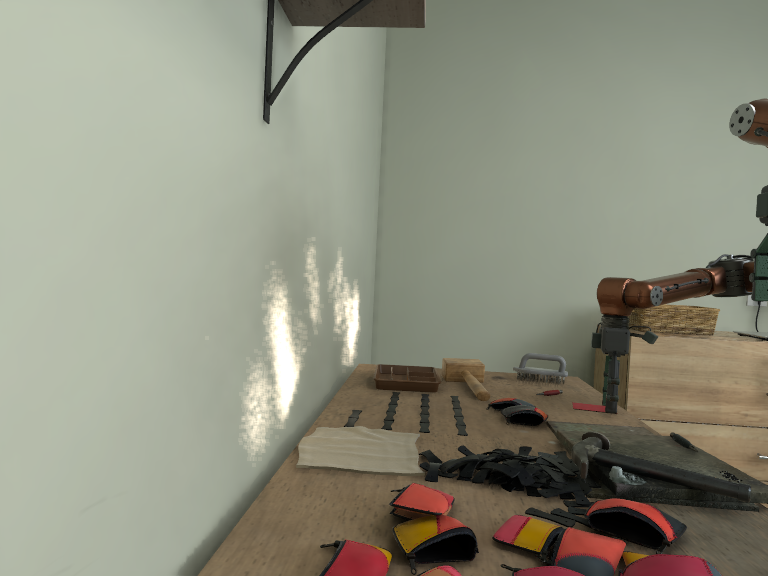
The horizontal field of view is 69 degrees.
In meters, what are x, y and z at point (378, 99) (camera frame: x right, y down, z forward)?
(-0.023, -0.801, 2.359)

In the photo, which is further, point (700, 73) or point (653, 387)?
point (700, 73)

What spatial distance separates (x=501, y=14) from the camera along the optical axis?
8.247ft

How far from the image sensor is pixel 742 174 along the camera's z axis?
2.45m

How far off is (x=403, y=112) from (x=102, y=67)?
2.27m

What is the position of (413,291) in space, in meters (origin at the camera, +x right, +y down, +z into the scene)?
(0.137, 0.016, 2.578)

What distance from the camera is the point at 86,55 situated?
1.278 feet

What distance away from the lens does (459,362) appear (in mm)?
1631

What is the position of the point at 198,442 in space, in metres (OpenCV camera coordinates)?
(-0.207, 0.173, 0.621)

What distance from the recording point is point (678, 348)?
2.08 meters

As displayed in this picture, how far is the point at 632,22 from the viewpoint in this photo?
8.103ft

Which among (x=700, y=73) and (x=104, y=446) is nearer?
(x=104, y=446)

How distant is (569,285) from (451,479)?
1.85 metres

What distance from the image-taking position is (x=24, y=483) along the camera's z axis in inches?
13.75

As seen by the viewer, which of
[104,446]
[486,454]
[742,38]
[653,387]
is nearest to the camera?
[104,446]

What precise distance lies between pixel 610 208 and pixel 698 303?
1.887ft

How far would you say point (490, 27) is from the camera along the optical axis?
251.9cm

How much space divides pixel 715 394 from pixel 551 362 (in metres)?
0.66

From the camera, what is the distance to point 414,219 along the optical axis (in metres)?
2.57

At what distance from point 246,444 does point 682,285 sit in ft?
3.49

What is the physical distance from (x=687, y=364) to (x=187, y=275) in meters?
2.04

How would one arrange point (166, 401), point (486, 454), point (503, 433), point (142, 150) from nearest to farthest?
1. point (142, 150)
2. point (166, 401)
3. point (486, 454)
4. point (503, 433)

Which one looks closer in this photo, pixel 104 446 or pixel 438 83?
pixel 104 446
